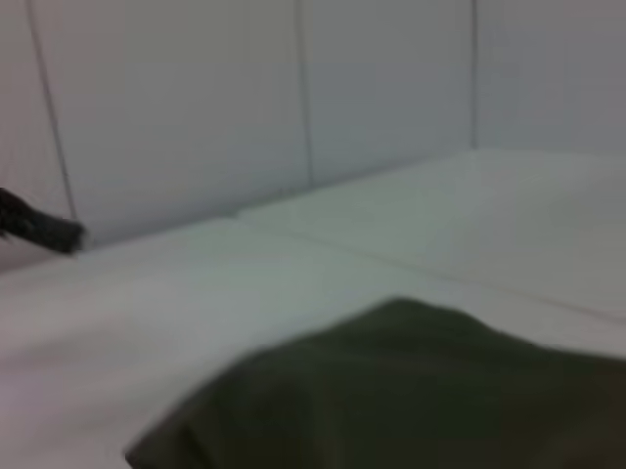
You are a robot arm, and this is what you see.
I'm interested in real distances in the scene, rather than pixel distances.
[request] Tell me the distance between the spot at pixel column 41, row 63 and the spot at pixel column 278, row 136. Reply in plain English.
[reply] The actual distance between the spot at pixel column 41, row 63 and the spot at pixel column 278, row 136 is close to 36.6 cm.
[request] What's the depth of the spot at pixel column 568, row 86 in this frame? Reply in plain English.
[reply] From the viewpoint of this photo, the spot at pixel column 568, row 86 is 105.7 cm away.
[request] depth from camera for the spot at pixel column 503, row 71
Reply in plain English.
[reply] The spot at pixel column 503, row 71 appears at a camera distance of 115.0 cm.
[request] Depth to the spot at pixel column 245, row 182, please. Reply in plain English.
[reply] Seen from the camera, the spot at pixel column 245, row 182 lies at a depth of 96.7 cm.
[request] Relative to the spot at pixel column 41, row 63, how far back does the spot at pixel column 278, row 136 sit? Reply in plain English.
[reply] The depth offset of the spot at pixel column 278, row 136 relative to the spot at pixel column 41, row 63 is 22.3 cm.
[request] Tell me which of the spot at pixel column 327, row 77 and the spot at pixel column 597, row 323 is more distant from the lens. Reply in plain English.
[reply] Of the spot at pixel column 327, row 77 and the spot at pixel column 597, row 323, the more remote from the camera is the spot at pixel column 327, row 77.
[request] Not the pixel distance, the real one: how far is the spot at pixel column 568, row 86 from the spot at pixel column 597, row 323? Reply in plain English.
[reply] Measured point to point, the spot at pixel column 568, row 86 and the spot at pixel column 597, row 323 are 72.4 cm apart.
